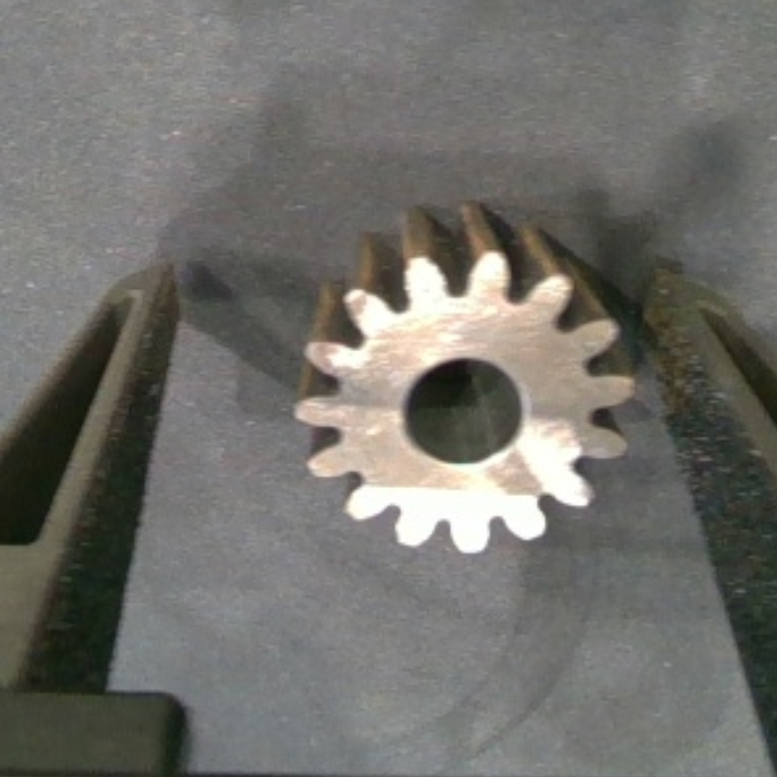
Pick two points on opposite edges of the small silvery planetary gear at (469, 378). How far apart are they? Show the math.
True span ~ 3.9 cm
Opposite edges: (306, 357), (624, 399)
Apparent span = sqrt((624 - 306)**2 + (399 - 357)**2) = 321 px
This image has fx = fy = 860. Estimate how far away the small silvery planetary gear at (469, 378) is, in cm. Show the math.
Depth = focal length * true span / apparent span = 860 * 3.9 / 321 = 10.4 cm
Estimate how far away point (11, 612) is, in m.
0.07
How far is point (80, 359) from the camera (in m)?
0.10
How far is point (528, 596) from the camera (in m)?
0.15
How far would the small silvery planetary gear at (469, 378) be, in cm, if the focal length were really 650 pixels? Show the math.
Depth = focal length * true span / apparent span = 650 * 3.9 / 321 = 7.9 cm
